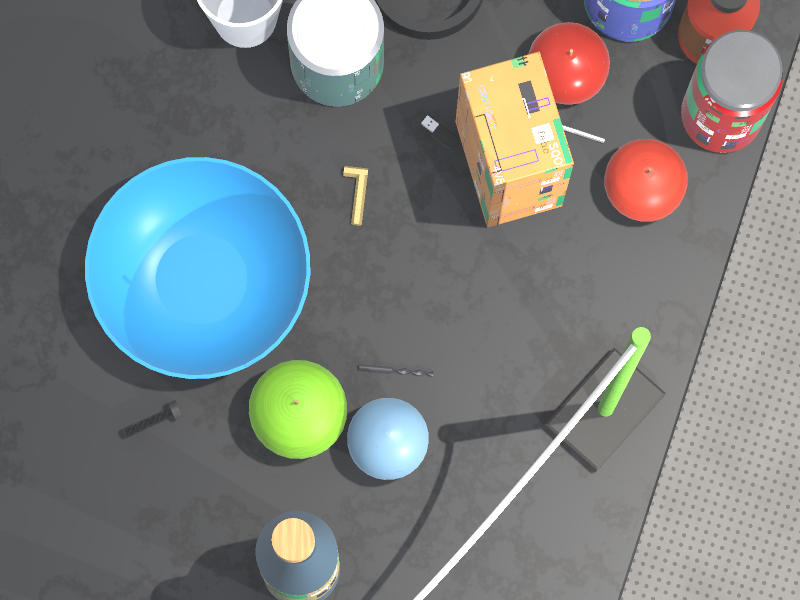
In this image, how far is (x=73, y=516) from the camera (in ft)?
8.267

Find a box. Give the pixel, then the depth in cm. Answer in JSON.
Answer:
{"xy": [513, 139], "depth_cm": 240.6}

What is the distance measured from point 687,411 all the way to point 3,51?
114.9cm

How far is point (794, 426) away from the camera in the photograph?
3.493 m

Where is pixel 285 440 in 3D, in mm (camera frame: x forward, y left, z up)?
(2472, 87, -107)

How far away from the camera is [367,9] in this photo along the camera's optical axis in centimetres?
247.6

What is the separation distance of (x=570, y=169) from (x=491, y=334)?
183mm

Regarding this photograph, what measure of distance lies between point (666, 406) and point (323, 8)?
0.409 metres

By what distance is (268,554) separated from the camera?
235.0cm

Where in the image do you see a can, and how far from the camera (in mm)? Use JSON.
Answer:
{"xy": [336, 49], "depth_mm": 2471}

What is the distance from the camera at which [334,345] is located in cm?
254.4

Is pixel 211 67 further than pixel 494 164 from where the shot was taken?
Yes

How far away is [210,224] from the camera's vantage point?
8.379 ft

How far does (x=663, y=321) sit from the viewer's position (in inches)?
100.33

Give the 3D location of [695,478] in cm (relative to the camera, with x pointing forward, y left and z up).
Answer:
(348.3, -31.6, -19.1)

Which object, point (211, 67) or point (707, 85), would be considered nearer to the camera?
point (707, 85)

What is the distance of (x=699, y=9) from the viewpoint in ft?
8.145

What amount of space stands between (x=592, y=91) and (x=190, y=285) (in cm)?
34.9
